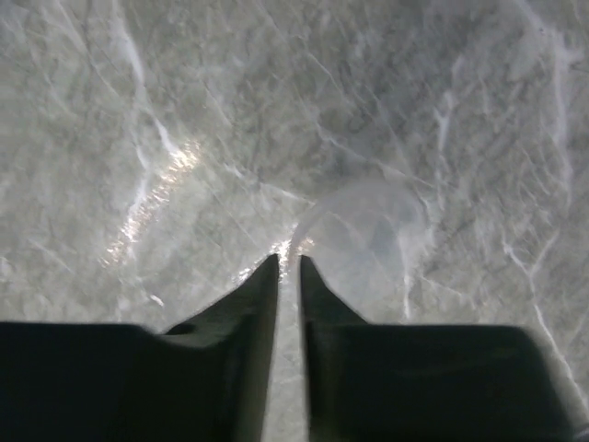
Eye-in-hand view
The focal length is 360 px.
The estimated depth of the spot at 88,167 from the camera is 17.7 cm.
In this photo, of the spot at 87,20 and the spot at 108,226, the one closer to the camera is the spot at 87,20.
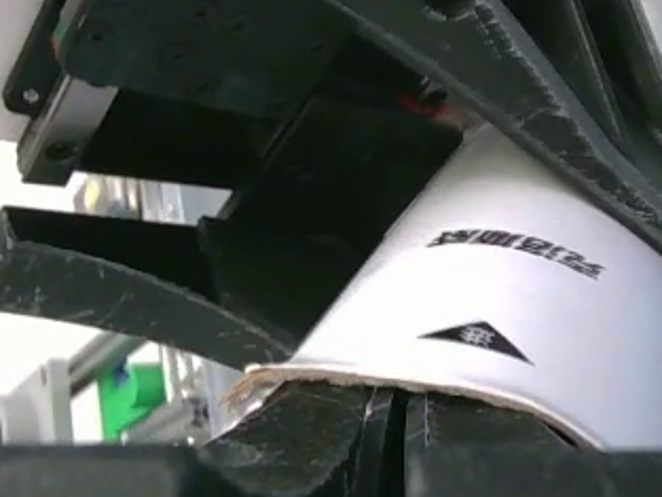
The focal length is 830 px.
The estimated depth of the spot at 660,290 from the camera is 12.9 cm.
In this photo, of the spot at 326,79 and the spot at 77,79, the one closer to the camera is the spot at 77,79.
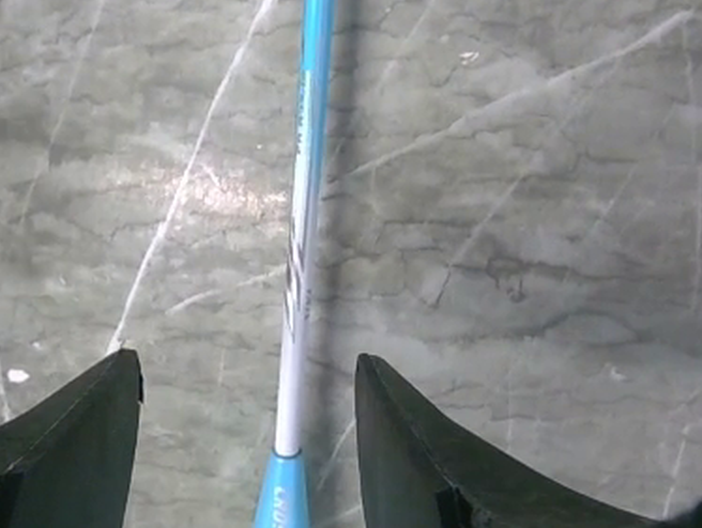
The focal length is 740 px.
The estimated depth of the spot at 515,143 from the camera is 18.3 cm.
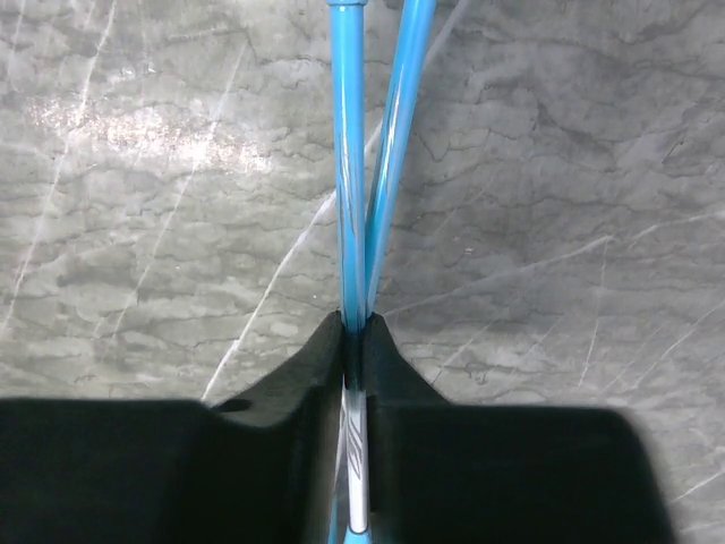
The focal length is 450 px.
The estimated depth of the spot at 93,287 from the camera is 15.7 cm.
